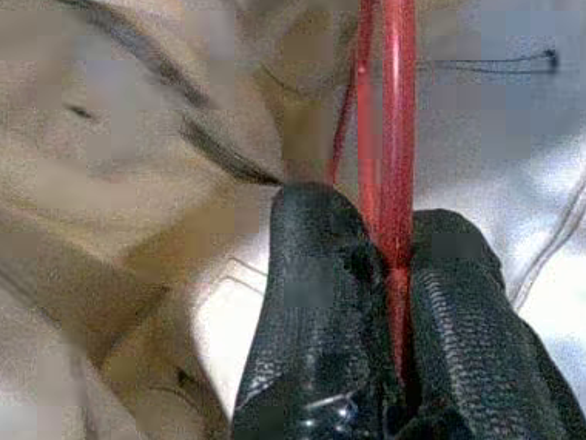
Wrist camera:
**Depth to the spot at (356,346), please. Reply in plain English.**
The depth of the spot at (356,346) is 0.063 meters.

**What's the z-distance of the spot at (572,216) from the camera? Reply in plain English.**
Along the camera's viewing axis, the spot at (572,216) is 0.201 meters out.

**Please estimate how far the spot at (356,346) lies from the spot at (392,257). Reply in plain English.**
A straight line from the spot at (356,346) to the spot at (392,257) would be 0.018 meters long.

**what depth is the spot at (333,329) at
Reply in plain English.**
Judging by eye, the spot at (333,329) is 0.064 meters from the camera.

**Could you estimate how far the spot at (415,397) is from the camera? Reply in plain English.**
Looking through the camera, the spot at (415,397) is about 0.066 meters away.

